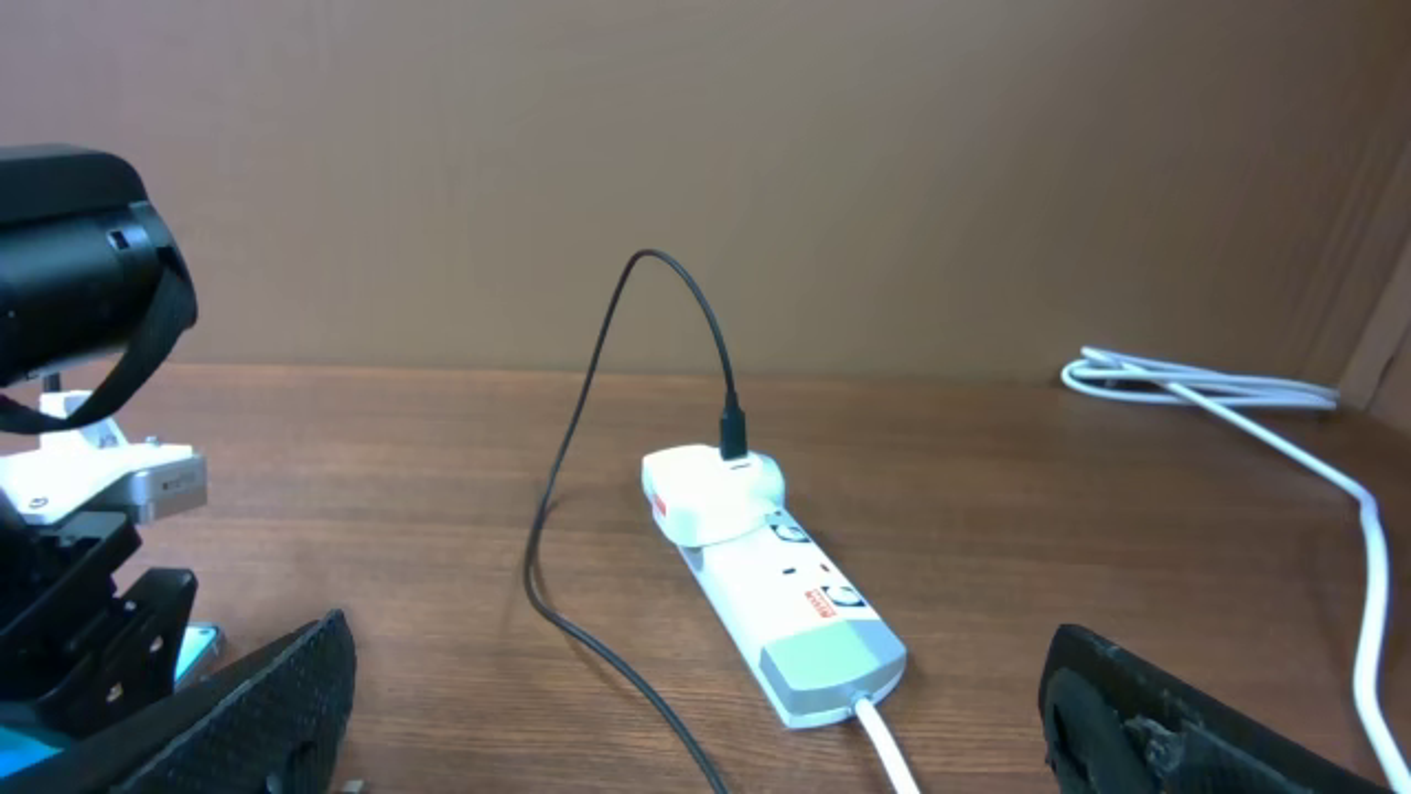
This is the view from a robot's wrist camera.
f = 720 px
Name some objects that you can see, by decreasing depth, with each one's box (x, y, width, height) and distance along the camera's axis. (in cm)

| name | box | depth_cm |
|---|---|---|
| white power cord | [1060, 346, 351, 448] | 63.1 |
| white power strip | [642, 446, 264, 282] | 31.7 |

